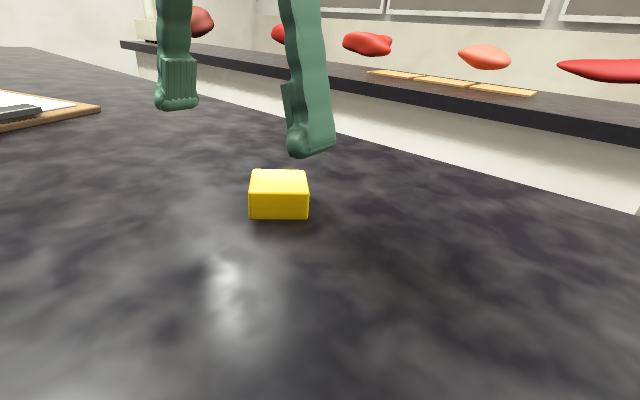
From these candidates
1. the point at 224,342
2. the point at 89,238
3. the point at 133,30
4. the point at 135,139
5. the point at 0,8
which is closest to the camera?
the point at 224,342

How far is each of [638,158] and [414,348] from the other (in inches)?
42.08

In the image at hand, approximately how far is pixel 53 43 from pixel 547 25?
3.940 m

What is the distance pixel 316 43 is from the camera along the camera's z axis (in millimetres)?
165

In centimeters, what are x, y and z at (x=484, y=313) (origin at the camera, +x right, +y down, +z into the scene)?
(10.0, 6.9, 19.5)

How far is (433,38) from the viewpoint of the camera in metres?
2.855

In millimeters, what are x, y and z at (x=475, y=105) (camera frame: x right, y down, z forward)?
(480, -292, 989)

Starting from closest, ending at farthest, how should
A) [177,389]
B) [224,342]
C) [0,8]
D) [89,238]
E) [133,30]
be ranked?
[177,389] → [224,342] → [89,238] → [0,8] → [133,30]

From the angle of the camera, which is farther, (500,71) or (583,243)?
(500,71)

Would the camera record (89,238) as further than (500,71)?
No

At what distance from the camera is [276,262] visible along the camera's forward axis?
0.731 feet

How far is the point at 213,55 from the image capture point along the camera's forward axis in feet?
5.565

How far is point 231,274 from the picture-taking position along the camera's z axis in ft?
0.685

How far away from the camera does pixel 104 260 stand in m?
0.211

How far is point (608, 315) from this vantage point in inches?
7.94

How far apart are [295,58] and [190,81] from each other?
0.129 metres

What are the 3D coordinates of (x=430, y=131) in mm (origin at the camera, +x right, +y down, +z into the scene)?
(403, -250, 1170)

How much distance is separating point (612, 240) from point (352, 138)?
13.16 inches

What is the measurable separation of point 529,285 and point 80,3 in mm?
3727

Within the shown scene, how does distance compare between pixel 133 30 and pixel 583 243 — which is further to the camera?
pixel 133 30

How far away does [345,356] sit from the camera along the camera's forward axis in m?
0.162

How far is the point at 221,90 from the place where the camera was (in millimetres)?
1823

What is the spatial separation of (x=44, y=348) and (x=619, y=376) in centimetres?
28.5
